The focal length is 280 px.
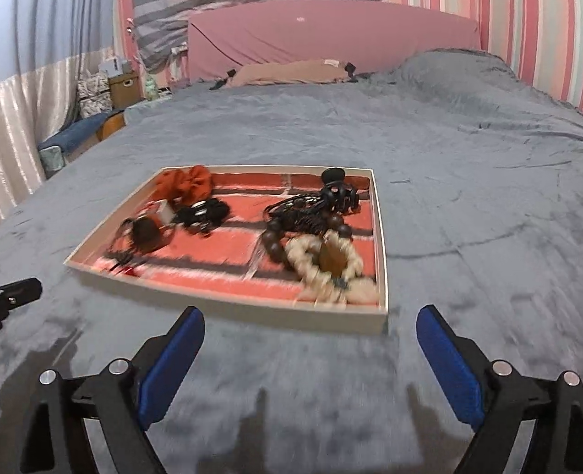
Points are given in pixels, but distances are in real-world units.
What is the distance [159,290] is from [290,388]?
0.427 feet

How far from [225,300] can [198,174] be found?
0.254 metres

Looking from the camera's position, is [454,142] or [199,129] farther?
[199,129]

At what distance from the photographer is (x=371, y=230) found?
31.0 cm

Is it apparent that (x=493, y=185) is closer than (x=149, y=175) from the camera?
Yes

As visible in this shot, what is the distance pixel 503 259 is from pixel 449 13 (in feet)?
6.424

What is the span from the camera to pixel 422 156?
0.484m

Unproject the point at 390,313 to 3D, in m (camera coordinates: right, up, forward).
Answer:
(0.082, -0.064, 0.220)

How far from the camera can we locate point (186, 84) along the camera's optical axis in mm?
1660

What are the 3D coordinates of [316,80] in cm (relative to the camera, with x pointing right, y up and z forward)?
(12.3, 81.7, 132.4)

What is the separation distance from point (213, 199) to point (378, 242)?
0.699ft

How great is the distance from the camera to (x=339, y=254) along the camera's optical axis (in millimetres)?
245

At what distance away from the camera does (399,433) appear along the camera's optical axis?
14.0 cm

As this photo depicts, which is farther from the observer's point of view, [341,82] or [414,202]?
[341,82]

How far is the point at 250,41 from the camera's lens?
58.40 inches

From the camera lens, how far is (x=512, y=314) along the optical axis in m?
0.193

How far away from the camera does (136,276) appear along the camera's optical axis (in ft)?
0.888

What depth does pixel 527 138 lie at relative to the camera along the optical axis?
17.32 inches

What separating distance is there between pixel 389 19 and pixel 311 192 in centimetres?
169.0

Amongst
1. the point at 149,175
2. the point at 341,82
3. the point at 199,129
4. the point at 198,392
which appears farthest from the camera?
the point at 341,82

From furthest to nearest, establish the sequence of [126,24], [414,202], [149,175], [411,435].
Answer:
[126,24] → [149,175] → [414,202] → [411,435]

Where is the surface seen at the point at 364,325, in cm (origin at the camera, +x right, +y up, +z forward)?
(5.2, -6.4, 19.5)

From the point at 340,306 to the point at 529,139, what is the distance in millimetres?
607
